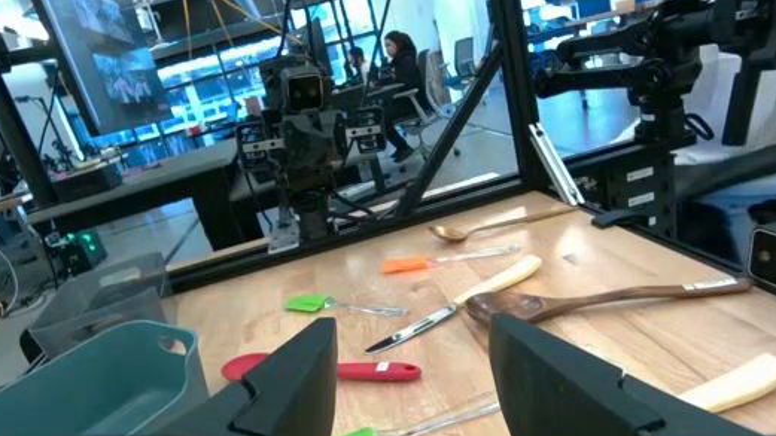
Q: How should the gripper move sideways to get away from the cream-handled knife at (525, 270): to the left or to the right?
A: Left.
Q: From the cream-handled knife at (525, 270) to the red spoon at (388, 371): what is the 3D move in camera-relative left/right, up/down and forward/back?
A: 0.150 m left, then 0.079 m down, then 0.107 m back.
